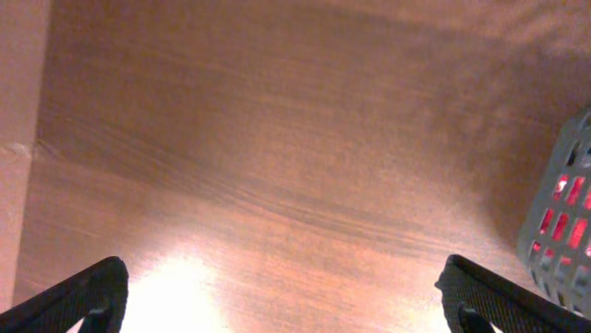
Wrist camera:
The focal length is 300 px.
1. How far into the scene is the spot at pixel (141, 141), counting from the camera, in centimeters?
41.7
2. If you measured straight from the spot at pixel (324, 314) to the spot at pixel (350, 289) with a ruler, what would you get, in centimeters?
4.9
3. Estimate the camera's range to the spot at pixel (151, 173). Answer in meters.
0.418
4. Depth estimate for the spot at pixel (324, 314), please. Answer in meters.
0.395
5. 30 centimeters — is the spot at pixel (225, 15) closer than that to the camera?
No.
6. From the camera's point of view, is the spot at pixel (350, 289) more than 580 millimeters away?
No.
